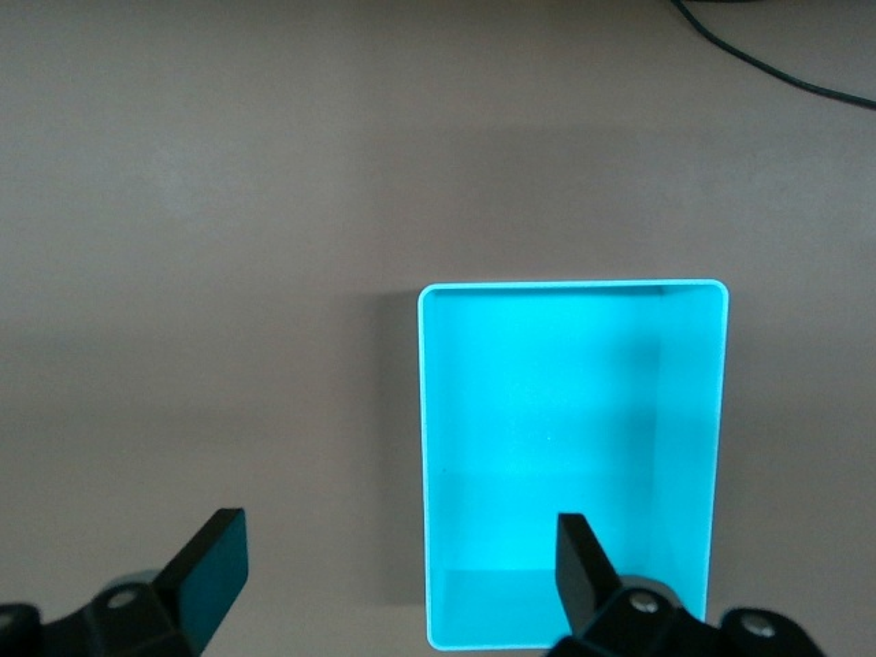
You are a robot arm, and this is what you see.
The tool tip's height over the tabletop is 0.358 m.
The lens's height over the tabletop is 0.512 m.
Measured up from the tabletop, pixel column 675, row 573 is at 0.058 m.
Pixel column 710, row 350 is 0.085 m above the tabletop.
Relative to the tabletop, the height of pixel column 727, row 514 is 0.000 m.
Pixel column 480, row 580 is 0.017 m above the tabletop.
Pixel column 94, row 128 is 0.000 m above the tabletop.
